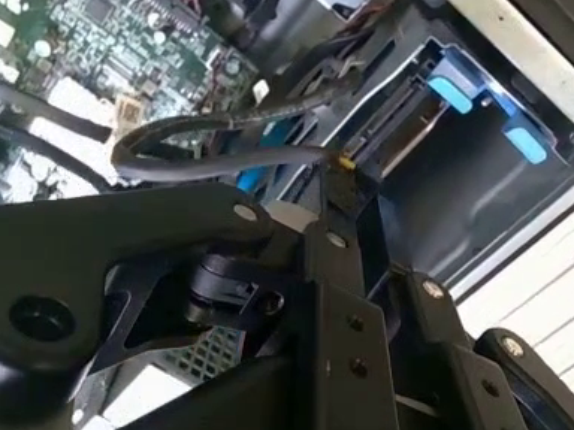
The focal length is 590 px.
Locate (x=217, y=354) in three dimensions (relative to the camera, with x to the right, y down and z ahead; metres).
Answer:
(-0.032, 0.066, 0.278)

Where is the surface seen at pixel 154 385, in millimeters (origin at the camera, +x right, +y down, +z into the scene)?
(-56, 73, 255)

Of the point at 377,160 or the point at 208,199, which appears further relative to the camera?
the point at 377,160

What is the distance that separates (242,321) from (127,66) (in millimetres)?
259

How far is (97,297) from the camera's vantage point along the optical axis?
2.99 inches

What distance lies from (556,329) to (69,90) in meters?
0.371

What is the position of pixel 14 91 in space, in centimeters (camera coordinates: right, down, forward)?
(-9.7, -4.4, 21.9)

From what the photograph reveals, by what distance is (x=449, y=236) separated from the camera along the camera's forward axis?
242mm

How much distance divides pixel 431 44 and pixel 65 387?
157 mm

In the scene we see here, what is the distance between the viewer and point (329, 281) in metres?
0.102

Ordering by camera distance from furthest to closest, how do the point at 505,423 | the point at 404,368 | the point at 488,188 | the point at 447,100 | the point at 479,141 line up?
the point at 479,141 → the point at 488,188 → the point at 447,100 → the point at 404,368 → the point at 505,423

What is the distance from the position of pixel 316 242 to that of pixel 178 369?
0.536ft

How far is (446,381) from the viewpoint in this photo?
9.1cm

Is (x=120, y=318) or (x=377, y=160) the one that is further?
(x=377, y=160)

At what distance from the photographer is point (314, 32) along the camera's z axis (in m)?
0.328

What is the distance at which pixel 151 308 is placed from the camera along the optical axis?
10.3 centimetres

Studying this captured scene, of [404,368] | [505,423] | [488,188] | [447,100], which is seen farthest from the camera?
[488,188]

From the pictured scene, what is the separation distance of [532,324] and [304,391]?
0.402m

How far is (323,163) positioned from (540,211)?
0.289 feet

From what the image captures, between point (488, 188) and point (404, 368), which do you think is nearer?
point (404, 368)

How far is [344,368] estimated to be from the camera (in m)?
0.080

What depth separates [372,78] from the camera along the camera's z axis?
8.18 inches

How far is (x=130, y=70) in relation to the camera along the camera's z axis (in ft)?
1.096
